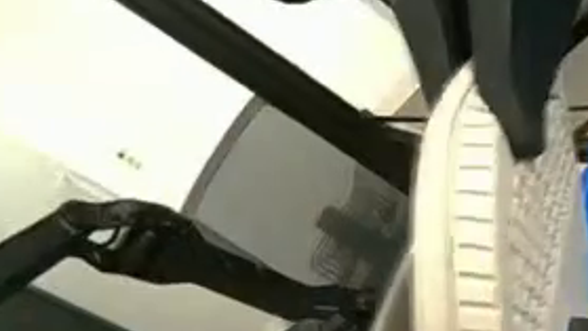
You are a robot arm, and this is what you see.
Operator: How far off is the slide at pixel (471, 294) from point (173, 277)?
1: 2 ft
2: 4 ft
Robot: 1: 2 ft
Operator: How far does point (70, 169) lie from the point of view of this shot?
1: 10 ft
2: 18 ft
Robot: 1: 10 ft
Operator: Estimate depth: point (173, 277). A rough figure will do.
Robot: 3 ft
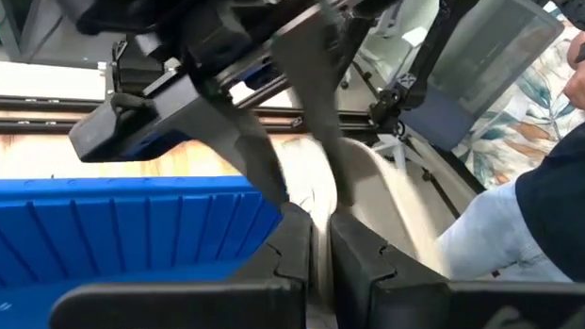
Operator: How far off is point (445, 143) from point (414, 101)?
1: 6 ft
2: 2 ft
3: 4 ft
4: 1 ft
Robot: 3: 4 ft
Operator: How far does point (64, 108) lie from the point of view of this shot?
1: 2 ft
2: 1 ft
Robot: 1: 2 ft
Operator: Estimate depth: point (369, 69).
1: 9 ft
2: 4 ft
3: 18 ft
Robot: 1: 9 ft
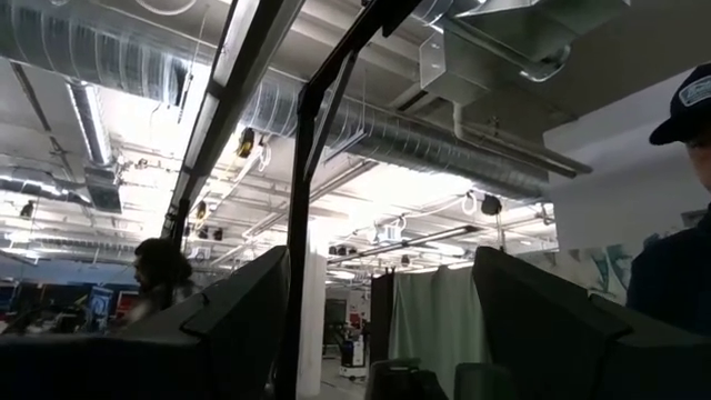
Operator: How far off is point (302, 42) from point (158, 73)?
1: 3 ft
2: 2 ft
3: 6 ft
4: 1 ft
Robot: 1: 3 ft
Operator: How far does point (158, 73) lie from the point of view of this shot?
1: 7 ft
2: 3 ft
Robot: 1: 7 ft
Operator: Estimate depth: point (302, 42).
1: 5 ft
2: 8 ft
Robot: 2: 8 ft
